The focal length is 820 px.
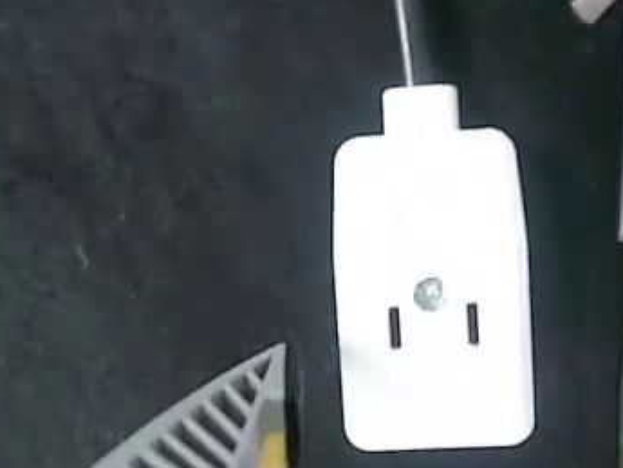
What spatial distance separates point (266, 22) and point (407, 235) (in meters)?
0.05

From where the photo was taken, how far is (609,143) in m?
0.14

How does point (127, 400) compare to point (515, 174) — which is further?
point (127, 400)

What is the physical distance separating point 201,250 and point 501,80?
0.06m

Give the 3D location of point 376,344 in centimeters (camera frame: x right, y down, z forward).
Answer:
(1.0, 1.8, 13.1)

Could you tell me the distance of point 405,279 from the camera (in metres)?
0.13

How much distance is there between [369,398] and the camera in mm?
132

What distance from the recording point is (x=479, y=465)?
0.490ft

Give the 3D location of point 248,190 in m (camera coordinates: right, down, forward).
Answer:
(-0.011, -0.008, 0.149)

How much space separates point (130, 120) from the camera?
0.15 m

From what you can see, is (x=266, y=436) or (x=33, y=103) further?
(x=33, y=103)

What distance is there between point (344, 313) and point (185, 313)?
36 mm

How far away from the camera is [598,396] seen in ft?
0.48

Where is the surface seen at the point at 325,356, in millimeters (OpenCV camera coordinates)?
(3, 23, 150)

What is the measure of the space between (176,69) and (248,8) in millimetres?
17

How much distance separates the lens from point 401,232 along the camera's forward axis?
5.11 inches

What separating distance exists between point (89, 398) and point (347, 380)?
5.4 cm

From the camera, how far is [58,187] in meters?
0.15

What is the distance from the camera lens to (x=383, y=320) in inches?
5.14

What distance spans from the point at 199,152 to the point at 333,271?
1.27 inches
